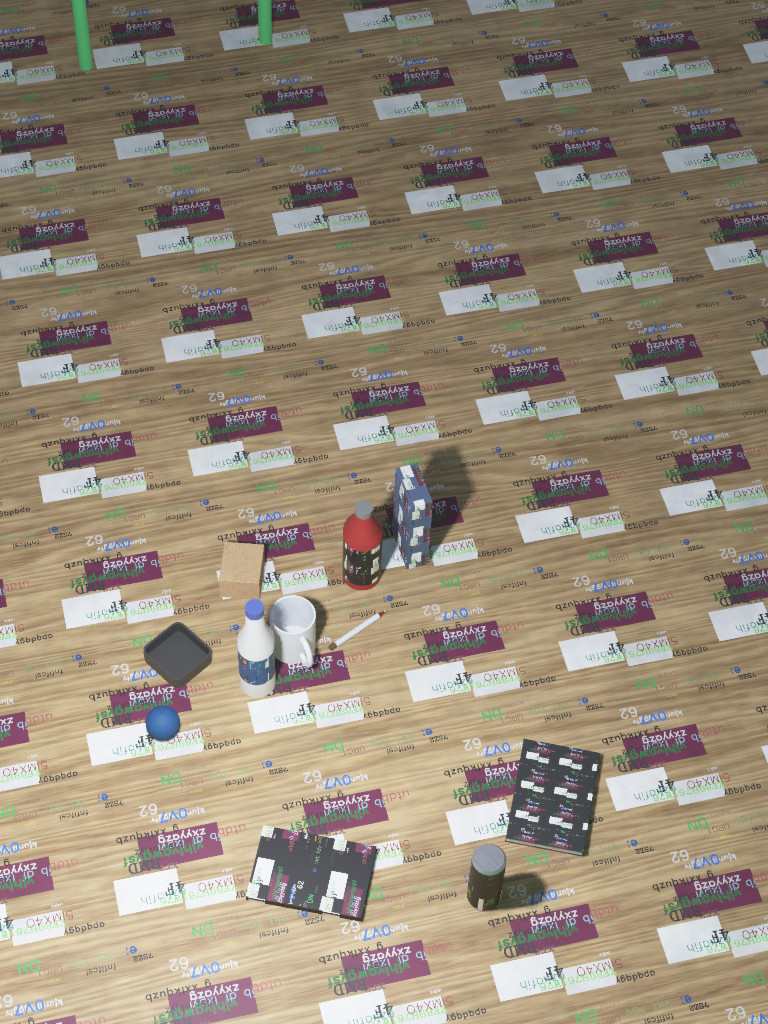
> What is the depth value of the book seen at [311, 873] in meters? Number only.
3.27
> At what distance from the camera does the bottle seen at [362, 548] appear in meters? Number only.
3.49
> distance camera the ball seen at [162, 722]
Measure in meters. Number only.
3.37
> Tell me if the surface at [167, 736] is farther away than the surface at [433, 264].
No.
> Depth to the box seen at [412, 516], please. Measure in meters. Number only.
3.49
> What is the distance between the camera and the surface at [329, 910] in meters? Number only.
3.23
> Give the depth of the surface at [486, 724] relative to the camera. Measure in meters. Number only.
3.45
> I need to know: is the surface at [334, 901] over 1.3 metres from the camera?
Yes.
